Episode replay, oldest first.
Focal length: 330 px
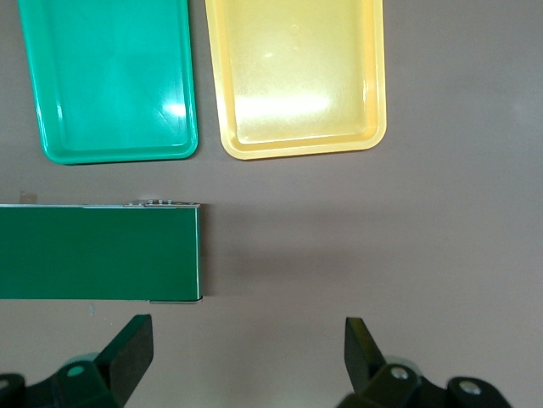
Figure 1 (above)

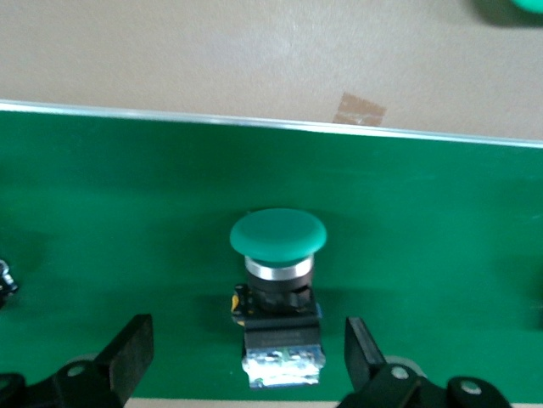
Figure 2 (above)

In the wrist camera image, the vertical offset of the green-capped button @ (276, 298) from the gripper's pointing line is 2.2 centimetres up.
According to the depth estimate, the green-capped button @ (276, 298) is 14.0 centimetres from the camera.
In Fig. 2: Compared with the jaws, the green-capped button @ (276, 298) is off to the right.
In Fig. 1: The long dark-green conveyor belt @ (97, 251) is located 43.1 centimetres from the end effector's fingertips.
